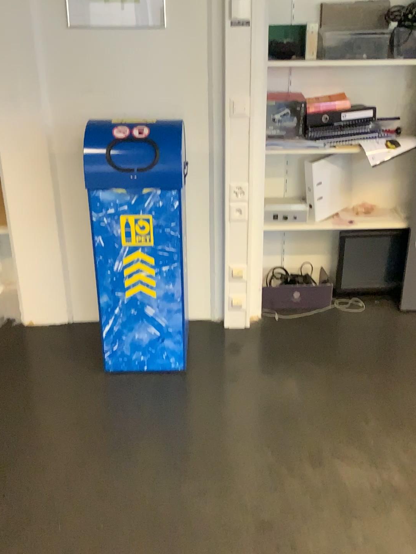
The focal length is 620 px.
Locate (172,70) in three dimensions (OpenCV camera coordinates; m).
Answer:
(-0.16, -0.91, 2.68)

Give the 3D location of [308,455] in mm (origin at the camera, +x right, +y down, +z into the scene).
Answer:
(366, 649, 2256)

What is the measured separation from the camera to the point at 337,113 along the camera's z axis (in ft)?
9.53

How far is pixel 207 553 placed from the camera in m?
1.87

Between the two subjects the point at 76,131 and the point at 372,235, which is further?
the point at 372,235

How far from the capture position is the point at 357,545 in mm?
1886

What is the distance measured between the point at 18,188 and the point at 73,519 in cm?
153

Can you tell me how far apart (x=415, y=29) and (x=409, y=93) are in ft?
1.10

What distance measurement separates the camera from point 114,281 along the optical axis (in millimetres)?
2566

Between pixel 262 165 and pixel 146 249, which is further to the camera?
pixel 262 165

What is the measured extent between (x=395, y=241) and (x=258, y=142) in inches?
39.1

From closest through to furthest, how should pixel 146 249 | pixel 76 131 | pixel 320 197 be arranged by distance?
pixel 146 249, pixel 76 131, pixel 320 197

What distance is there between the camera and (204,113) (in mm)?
2759

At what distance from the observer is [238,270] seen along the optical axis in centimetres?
299

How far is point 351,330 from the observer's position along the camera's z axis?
121 inches

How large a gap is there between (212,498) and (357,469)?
527 mm

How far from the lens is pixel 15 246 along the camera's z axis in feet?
9.80

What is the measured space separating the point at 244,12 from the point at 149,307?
128 cm

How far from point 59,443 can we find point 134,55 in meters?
1.63

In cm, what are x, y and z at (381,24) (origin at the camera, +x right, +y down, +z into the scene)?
(83, -121, 288)

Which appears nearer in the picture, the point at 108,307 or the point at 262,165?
the point at 108,307

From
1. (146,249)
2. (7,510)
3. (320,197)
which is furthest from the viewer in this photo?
(320,197)

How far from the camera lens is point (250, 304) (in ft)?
10.1
